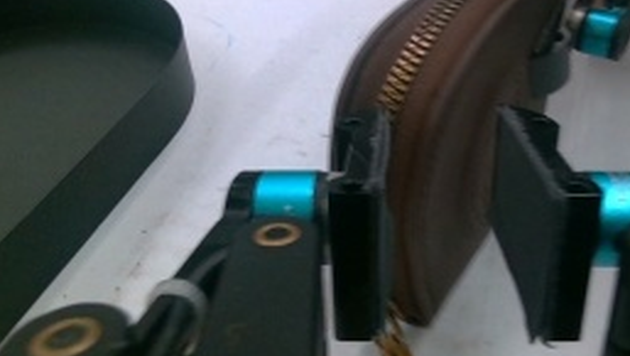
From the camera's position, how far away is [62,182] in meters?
0.191

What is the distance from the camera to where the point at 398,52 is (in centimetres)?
13.4

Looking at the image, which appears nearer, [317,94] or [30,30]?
[317,94]

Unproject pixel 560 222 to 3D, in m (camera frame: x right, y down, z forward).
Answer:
(0.035, 0.006, 0.072)

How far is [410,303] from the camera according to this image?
6.24 inches

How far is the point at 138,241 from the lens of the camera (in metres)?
0.208

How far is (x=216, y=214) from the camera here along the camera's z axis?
0.214 metres

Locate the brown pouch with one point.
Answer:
[452,99]

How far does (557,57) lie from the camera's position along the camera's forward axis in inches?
6.34

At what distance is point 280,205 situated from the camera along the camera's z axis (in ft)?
0.300

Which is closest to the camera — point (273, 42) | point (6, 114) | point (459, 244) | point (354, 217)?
point (354, 217)

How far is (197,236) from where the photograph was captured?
0.682 feet

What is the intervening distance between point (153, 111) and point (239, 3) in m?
0.135

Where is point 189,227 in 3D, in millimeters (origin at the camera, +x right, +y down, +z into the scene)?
(-46, 18, 211)

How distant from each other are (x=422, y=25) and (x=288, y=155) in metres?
0.112

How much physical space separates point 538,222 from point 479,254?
116mm

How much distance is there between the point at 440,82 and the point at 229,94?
0.539 feet

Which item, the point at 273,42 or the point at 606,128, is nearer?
the point at 606,128
